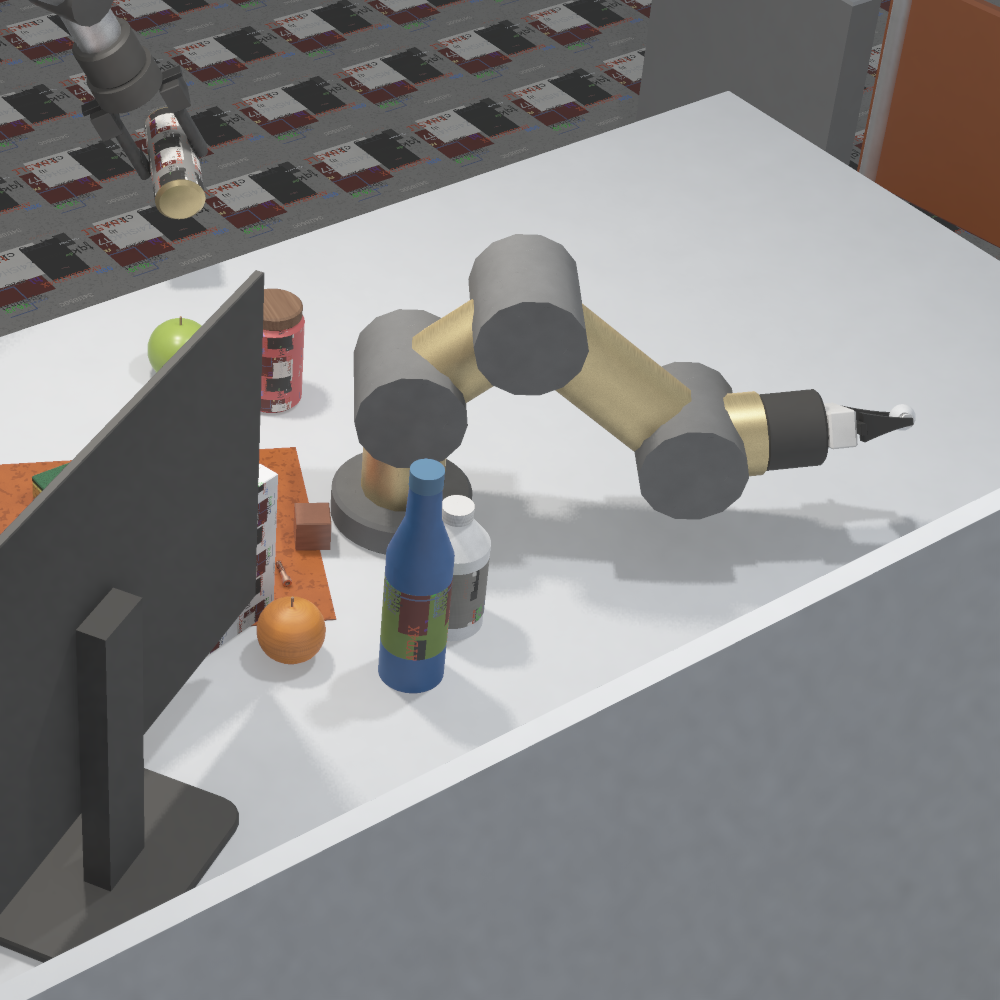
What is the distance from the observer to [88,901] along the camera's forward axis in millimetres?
1968

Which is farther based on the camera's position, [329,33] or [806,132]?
[329,33]

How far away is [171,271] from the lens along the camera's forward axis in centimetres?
421.8

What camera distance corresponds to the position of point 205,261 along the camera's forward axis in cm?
425.1

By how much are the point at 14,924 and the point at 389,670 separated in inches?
16.73

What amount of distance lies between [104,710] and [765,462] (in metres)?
0.747

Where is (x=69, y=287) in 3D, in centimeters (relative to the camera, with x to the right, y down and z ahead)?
(-72.8, -35.9, 415.4)

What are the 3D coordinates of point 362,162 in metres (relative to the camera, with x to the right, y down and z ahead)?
(-0.255, -0.626, 4.557)

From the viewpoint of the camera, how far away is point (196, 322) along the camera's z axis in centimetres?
253.7

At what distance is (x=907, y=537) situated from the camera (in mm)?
1993

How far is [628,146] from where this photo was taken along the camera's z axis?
3013 millimetres

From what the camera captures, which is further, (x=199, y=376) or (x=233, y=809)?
(x=233, y=809)

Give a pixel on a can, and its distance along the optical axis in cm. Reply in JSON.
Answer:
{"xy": [173, 167], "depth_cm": 259.1}

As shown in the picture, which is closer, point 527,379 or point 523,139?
point 527,379

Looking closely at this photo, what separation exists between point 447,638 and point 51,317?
6.533ft

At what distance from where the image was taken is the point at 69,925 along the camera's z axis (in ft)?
6.388

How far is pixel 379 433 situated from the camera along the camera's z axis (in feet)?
7.464

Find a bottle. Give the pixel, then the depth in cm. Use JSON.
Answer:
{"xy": [417, 588], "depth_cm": 213.1}

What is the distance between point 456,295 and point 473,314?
47.4cm
